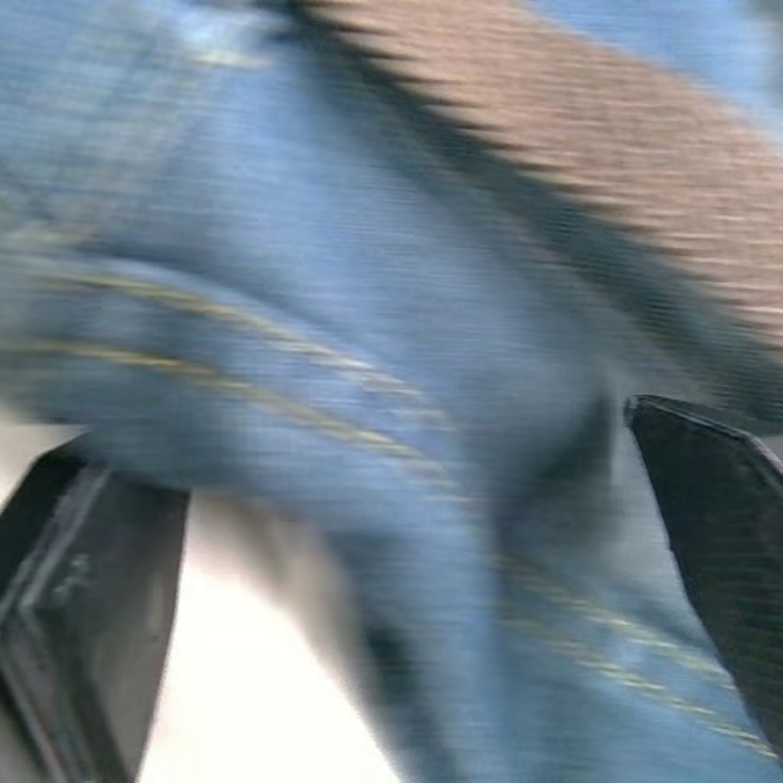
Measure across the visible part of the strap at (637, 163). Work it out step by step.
Actual size ≈ 2.0 cm
Edges: (598, 216), (696, 87)
Size in the image = √((696 - 598)² + (216 - 87)²) = 162 px
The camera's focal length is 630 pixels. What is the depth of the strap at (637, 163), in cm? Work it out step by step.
Depth = focal length · actual size / size in the image = 630 · 2.0 / 162 = 7.8 cm
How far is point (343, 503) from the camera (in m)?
0.069
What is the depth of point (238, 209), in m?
0.068
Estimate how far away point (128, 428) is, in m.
0.065
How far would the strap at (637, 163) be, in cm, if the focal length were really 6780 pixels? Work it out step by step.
Depth = focal length · actual size / size in the image = 6780 · 2.0 / 162 = 83.7 cm
